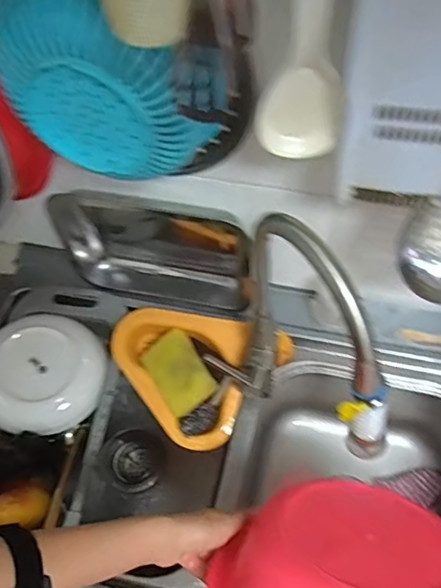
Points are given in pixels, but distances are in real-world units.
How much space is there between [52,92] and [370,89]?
0.868 ft

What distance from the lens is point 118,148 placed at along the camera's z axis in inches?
20.00

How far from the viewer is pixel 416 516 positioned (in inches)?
18.86

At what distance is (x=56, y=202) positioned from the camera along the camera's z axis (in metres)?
0.724

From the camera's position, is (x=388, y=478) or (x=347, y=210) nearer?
(x=347, y=210)

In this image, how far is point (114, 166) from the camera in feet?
1.745

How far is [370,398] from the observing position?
1.410 feet

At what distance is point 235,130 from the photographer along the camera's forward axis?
0.542 meters

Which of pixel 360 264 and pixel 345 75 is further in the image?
pixel 360 264

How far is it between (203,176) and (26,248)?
428mm

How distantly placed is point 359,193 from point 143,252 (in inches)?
18.44

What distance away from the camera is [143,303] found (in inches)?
31.81

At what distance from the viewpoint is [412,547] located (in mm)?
442

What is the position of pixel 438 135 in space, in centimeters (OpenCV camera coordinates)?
(17.0, -11.9, 41.2)

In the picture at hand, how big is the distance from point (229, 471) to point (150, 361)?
19.6 centimetres

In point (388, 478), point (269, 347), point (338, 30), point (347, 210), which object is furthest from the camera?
point (388, 478)

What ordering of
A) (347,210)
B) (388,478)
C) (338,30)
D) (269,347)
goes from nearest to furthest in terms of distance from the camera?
(338,30), (347,210), (269,347), (388,478)

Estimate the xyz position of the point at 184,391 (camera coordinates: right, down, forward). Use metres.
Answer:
(-0.051, 0.145, 0.730)

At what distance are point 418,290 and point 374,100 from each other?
7.91 inches

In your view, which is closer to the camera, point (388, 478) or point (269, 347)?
point (269, 347)

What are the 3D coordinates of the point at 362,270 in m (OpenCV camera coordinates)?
(0.207, -0.030, 0.749)

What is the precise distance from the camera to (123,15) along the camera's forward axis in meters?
0.318

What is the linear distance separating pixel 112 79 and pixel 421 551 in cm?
48.7
